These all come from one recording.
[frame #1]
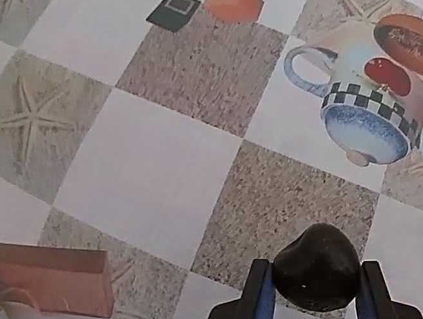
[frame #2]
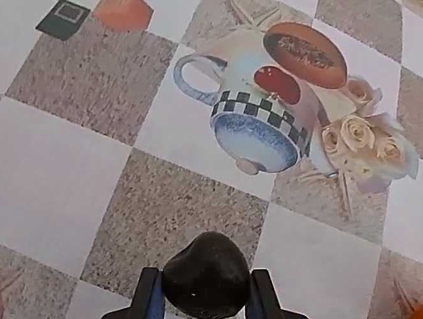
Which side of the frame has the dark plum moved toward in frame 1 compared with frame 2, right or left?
right
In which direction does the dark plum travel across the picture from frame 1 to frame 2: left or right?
left
